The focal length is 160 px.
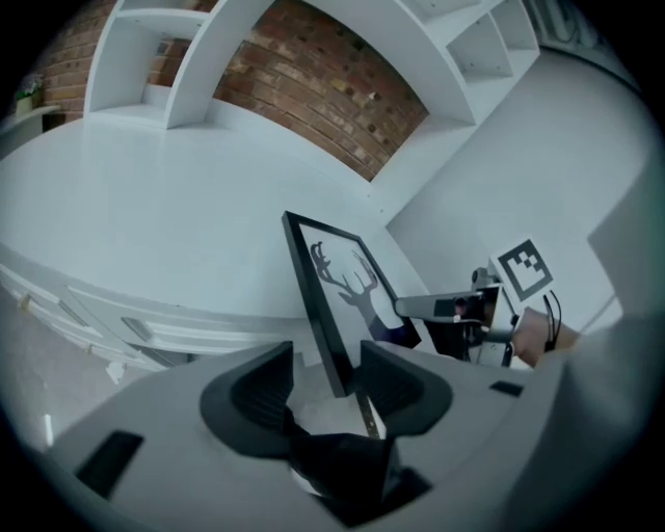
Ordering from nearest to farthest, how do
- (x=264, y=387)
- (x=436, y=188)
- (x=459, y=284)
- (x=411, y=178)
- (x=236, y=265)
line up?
(x=264, y=387), (x=236, y=265), (x=411, y=178), (x=459, y=284), (x=436, y=188)

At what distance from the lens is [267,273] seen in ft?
0.452

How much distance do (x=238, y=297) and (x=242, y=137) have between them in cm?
51.6

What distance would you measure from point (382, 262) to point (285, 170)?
0.315 m

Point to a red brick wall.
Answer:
(333,95)

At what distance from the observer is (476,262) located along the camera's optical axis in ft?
1.698

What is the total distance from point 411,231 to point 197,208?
0.889 meters

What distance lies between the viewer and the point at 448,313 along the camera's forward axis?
141 mm

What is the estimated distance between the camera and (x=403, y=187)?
51.8cm

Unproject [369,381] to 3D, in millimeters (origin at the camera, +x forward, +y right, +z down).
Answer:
(82, 24, 71)

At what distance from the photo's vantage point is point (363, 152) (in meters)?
0.618

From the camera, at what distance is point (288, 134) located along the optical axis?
0.431 m

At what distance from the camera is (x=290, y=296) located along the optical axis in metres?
0.138

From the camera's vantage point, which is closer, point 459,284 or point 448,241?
point 459,284

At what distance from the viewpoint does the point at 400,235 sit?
84.9 centimetres

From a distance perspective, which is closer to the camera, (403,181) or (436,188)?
(403,181)

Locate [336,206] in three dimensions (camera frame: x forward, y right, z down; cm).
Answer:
(37.6, 1.4, -14.9)

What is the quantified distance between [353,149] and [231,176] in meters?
0.609
